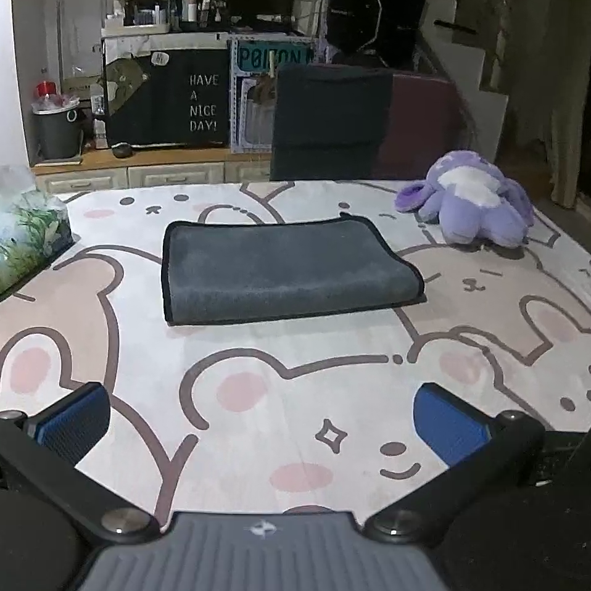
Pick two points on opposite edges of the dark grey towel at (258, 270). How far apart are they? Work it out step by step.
Actual size ~ 29.6 cm
Opposite edges: (162, 274), (409, 264)
Size in the image = sqrt((409 - 162)**2 + (274 - 264)**2) = 247 px
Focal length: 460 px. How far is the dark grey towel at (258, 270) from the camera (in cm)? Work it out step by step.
Distance = focal length * actual size / size in the image = 460 * 29.6 / 247 = 55.1 cm
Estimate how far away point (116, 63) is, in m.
1.945
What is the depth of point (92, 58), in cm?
214.6
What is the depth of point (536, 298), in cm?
54.9
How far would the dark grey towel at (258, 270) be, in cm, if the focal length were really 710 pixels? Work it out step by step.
Distance = focal length * actual size / size in the image = 710 * 29.6 / 247 = 85.1 cm
